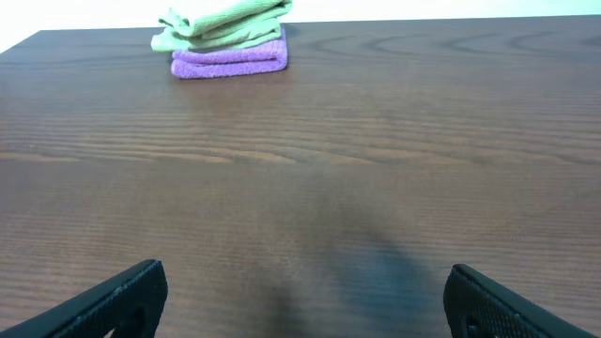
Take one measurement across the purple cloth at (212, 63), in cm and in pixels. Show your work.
Real size ≈ 15.5 cm
Endpoints: (171, 72), (286, 48)
Size in the image = √((286 - 171)² + (72 - 48)²) = 117 px
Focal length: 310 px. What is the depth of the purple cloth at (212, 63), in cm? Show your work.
Distance from the camera = focal length × real size / size in the image = 310 × 15.5 / 117 = 41.1 cm
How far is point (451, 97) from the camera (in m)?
0.350
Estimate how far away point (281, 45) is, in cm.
41.2
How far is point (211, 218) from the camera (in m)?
0.247
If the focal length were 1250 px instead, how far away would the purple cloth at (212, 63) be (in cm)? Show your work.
Distance from the camera = focal length × real size / size in the image = 1250 × 15.5 / 117 = 165.6 cm
